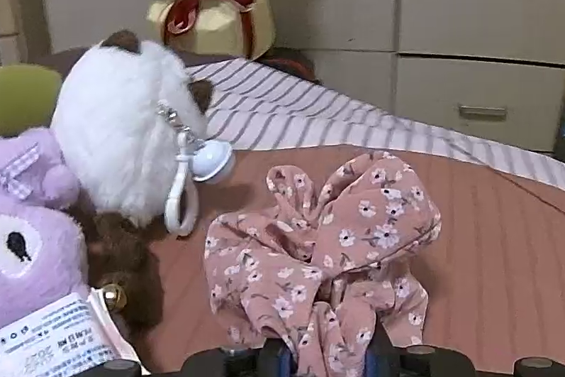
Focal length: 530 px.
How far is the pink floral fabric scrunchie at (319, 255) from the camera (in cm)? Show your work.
Physical span ≈ 6.1 cm
Edges: (206, 279), (427, 314)
Apparent span = sqrt((427 - 206)^2 + (314 - 279)^2) = 224 px
Depth = focal length * physical span / apparent span = 530 * 6.1 / 224 = 14.4 cm
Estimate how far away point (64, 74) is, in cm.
41.9
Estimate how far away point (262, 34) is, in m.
0.79
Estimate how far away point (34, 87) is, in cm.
21.4
